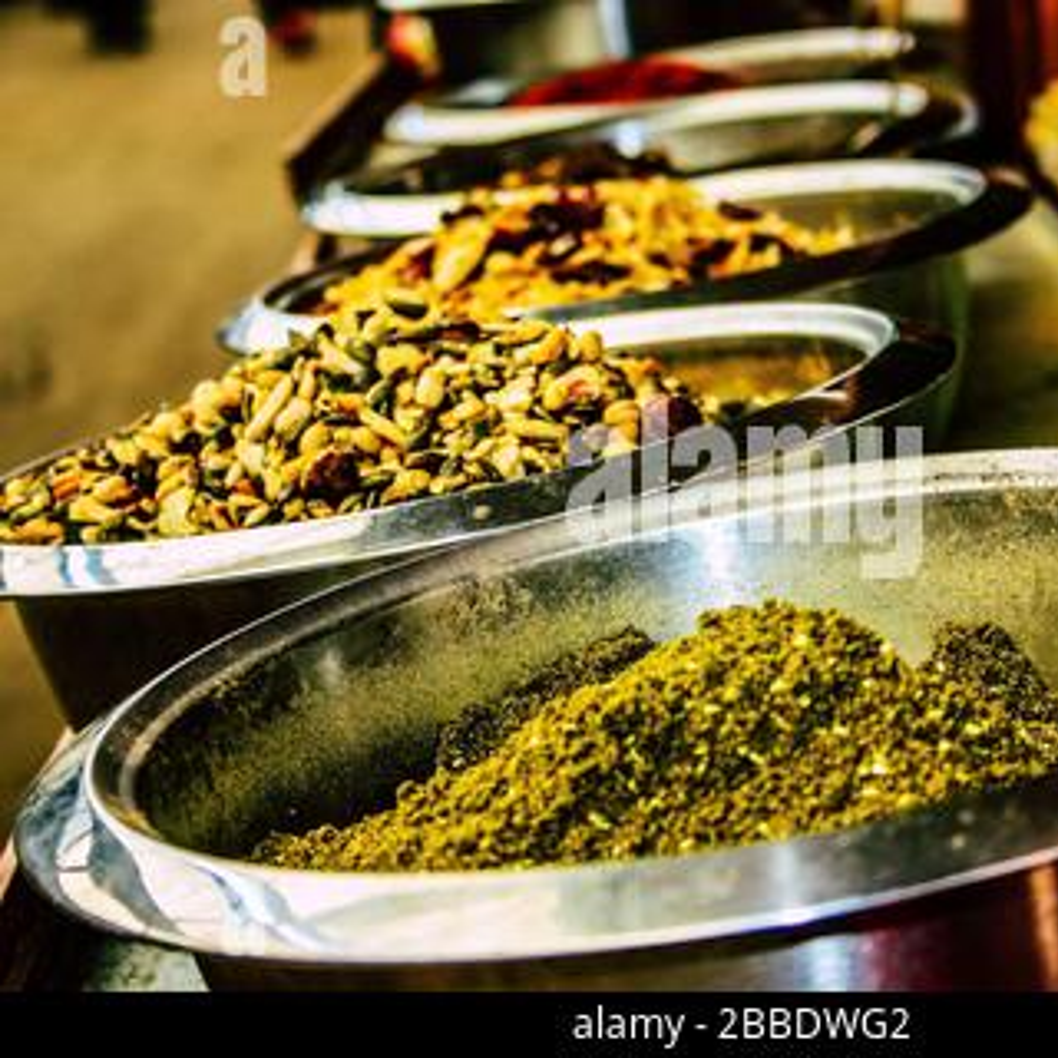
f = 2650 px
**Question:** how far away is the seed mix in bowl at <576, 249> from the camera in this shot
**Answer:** 1142 mm

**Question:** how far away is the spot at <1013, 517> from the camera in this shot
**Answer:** 823 mm

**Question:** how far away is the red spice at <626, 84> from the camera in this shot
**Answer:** 1601 mm

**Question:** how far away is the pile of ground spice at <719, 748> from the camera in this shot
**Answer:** 758 mm

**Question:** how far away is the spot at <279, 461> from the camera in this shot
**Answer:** 919 mm

